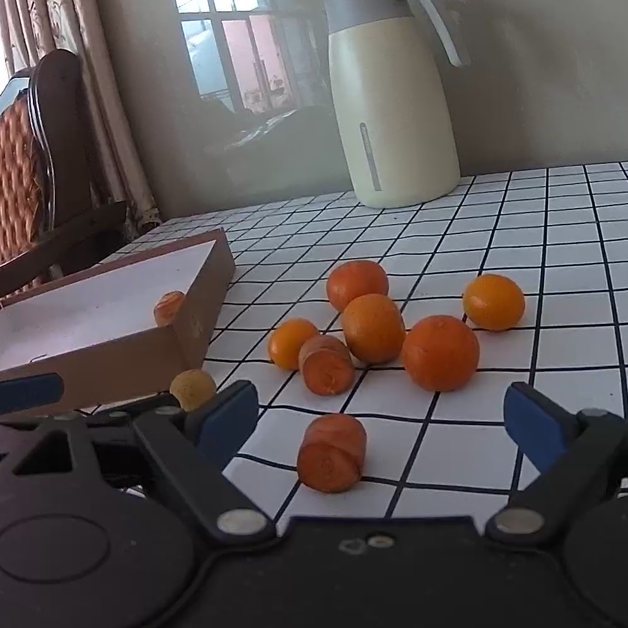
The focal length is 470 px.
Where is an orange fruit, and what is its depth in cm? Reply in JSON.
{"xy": [441, 354], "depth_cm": 22.3}
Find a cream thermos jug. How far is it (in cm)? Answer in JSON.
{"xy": [395, 126], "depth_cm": 49.3}
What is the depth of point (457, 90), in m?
0.58
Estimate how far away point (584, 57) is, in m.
0.50
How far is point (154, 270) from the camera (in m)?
0.46
